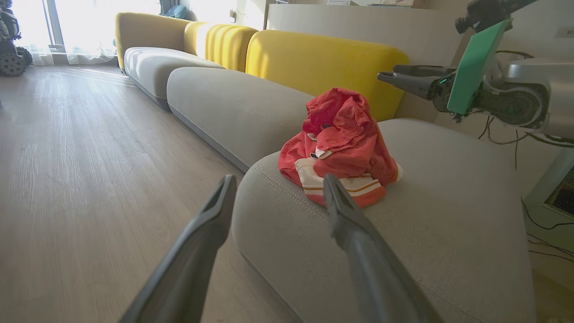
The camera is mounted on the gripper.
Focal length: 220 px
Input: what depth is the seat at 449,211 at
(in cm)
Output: 40.9 cm
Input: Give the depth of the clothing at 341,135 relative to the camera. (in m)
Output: 0.411 m
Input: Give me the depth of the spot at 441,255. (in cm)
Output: 32.9 cm
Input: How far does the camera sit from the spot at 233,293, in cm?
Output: 56.7 cm
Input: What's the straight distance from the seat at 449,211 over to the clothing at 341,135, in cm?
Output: 25.3 cm
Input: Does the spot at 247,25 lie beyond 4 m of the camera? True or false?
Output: false
